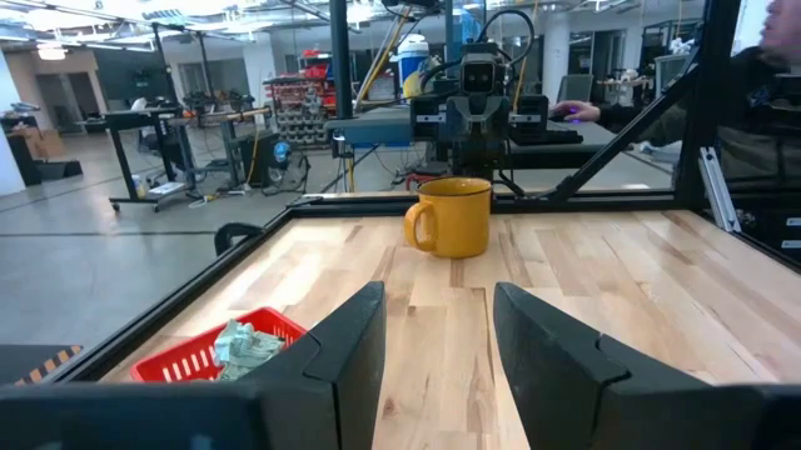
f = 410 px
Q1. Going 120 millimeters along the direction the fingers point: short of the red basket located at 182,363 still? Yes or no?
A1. Yes.

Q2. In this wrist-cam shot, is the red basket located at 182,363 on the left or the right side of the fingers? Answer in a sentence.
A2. To grasp the red basket located at 182,363, the jaws have to slide left.

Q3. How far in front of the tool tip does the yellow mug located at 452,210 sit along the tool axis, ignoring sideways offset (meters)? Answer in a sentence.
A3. Projected onto the approach axis, the distance from the fingertips to the yellow mug located at 452,210 comes to 0.43 meters.

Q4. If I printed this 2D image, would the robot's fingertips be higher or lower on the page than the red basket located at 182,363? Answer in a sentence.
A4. The robot's fingertips are higher in the 2D image.

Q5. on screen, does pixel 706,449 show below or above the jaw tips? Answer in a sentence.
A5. In the photo, pixel 706,449 is below the jaw tips.

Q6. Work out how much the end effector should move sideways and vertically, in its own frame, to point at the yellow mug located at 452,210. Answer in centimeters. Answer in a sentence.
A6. In the gripper frame, pointing the fingers straight at the yellow mug located at 452,210 calls for a shift of 5 centimeters right and 11 centimeters down.

